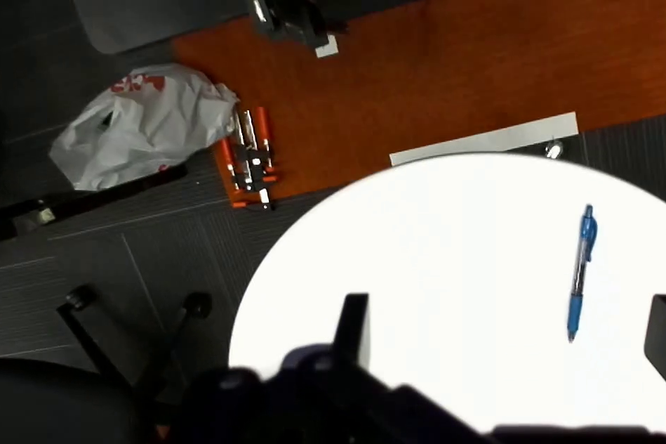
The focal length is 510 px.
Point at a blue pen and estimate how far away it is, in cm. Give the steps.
Location: (589, 223)
Edges: (572, 342), (592, 205)
Apparent span = √((592 - 572)² + (342 - 205)²) = 138 px
Real span ≈ 14.5 cm
Depth = focal length × real span / apparent span = 510 × 14.5 / 138 = 53.6 cm
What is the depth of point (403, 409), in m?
0.092
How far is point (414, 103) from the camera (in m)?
1.180
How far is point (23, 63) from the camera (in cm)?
133.9
